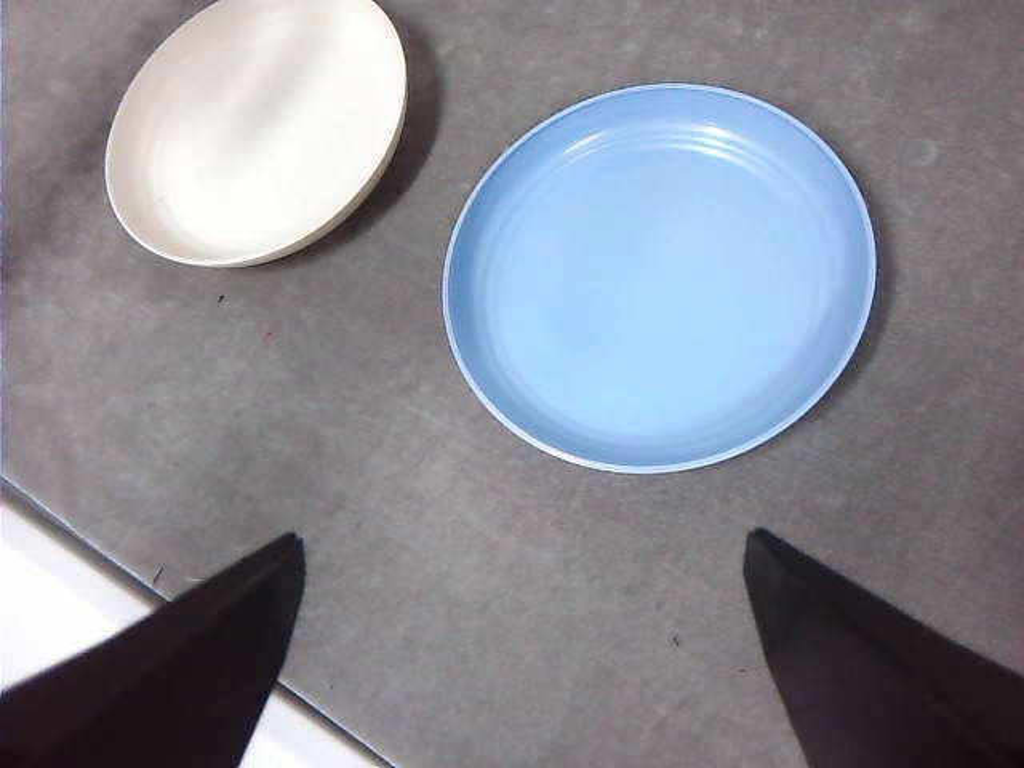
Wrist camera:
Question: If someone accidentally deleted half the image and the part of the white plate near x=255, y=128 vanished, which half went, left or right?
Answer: Left.

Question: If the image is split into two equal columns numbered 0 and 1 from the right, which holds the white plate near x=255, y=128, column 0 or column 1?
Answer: Column 1.

